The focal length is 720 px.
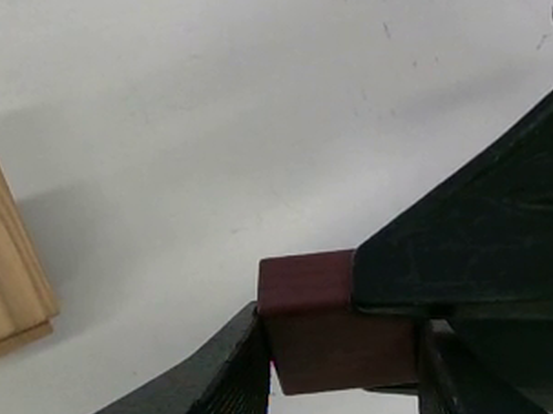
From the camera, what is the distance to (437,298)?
121 millimetres

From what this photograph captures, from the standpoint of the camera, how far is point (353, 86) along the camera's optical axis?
17.48 inches

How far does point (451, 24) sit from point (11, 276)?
1.156 ft

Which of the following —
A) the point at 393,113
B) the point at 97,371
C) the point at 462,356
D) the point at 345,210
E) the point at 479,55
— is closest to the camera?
the point at 462,356

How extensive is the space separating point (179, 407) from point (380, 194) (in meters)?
0.357

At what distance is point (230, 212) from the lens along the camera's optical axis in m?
0.392

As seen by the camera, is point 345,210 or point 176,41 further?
point 345,210

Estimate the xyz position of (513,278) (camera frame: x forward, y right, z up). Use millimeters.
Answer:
(120, 41, -12)

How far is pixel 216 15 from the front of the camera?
1.342 feet

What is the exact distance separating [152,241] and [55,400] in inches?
3.42

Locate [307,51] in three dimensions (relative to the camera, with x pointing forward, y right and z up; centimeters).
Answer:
(43.3, 1.9, 9.3)

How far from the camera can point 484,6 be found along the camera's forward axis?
0.511 m

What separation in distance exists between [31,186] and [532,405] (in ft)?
0.983

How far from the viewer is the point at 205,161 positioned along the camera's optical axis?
0.390m

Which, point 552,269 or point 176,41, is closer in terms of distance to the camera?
point 552,269

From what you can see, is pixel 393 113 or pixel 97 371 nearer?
pixel 97 371

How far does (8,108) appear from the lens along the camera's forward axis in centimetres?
35.1

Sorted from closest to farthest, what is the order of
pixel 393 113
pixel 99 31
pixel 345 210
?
pixel 99 31, pixel 345 210, pixel 393 113

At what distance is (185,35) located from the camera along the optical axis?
39.8cm

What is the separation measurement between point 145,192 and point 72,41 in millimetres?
82

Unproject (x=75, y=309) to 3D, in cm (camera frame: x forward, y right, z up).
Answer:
(34.7, -9.3, -4.8)

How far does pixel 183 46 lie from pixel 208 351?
302mm

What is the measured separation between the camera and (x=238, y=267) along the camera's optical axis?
15.29 inches
